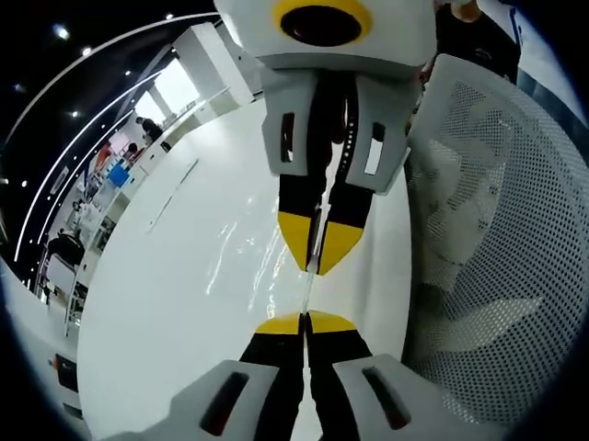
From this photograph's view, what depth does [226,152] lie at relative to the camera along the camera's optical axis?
514 mm

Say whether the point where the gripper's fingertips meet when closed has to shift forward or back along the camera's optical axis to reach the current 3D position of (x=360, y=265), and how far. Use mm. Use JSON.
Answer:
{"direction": "forward", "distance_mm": 72}

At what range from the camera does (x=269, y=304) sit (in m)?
0.205

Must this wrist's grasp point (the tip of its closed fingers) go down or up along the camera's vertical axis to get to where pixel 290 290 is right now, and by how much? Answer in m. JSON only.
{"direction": "down", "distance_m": 0.026}

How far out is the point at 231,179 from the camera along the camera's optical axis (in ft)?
1.307

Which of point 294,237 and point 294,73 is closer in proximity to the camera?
point 294,73

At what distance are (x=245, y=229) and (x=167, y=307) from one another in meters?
0.200

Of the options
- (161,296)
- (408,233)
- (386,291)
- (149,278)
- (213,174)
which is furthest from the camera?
(213,174)

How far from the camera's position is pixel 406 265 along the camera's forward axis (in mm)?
176

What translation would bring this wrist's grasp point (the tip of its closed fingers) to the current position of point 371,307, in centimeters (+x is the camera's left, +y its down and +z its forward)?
(-7.1, 3.2, 4.2)

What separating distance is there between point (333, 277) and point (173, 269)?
0.948ft

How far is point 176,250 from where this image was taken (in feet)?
1.075

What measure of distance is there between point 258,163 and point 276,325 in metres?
0.360

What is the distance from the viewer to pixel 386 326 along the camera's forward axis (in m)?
0.150

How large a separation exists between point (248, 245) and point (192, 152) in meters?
0.638

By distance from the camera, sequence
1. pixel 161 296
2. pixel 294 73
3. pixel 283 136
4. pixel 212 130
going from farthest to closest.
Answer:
1. pixel 212 130
2. pixel 161 296
3. pixel 283 136
4. pixel 294 73

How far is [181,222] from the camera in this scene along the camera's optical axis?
1.244 ft

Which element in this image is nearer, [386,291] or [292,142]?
[292,142]

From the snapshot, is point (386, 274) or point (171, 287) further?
point (171, 287)

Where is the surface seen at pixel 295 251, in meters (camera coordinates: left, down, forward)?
(0.003, 0.022, 0.149)

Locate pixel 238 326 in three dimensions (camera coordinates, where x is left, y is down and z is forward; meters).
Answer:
(0.072, 0.123, 0.198)

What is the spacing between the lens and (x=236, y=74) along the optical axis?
318.9cm

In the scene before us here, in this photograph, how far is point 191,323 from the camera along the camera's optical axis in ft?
0.718

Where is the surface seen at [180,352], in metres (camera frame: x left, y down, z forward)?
(0.171, 0.188, 0.194)

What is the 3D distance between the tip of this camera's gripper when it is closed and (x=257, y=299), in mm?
108

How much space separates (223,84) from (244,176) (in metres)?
4.244

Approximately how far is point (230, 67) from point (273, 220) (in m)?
4.548
